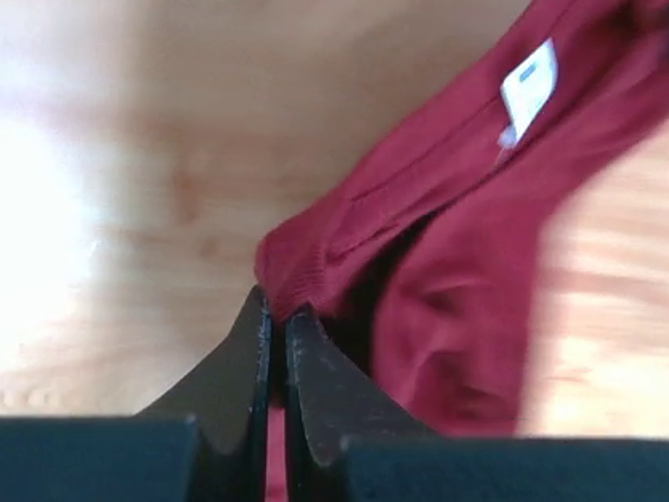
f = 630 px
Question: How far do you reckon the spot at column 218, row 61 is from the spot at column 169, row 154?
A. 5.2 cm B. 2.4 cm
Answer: A.

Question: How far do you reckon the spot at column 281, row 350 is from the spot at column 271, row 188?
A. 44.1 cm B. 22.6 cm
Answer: B.

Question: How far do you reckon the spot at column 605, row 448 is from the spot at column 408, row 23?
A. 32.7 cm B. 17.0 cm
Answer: A.

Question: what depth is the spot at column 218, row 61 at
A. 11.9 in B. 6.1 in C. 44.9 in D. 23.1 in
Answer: A.

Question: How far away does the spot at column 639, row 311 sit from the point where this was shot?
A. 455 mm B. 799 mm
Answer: A.

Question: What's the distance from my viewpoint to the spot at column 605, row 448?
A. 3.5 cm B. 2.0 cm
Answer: A.

